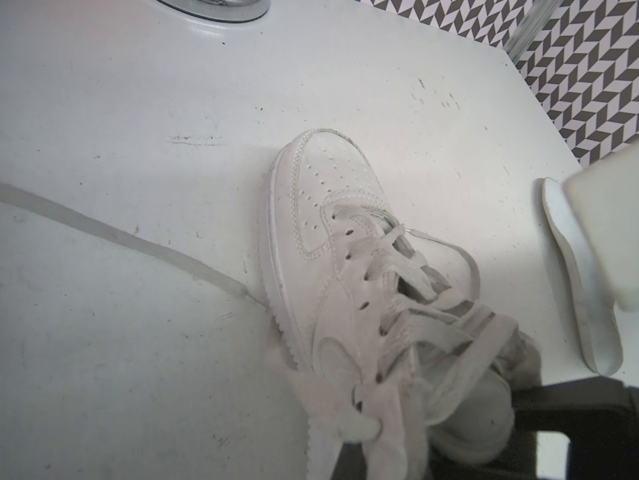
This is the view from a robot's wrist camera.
Of point <405, 44> and point <100, 156>, which sits deeper in the scene? Answer: Point <405, 44>
Of point <120, 461> and point <346, 291>, which sits deeper in the scene? Answer: Point <120, 461>
Of point <356, 80> and point <158, 131>, which sits deeper in the scene? Answer: Point <356, 80>
Depth to point <149, 316>, please. Answer: 17.5 centimeters
Tell me how far it is between point <405, 44> and point <120, 461>. Answer: 56.6 centimeters
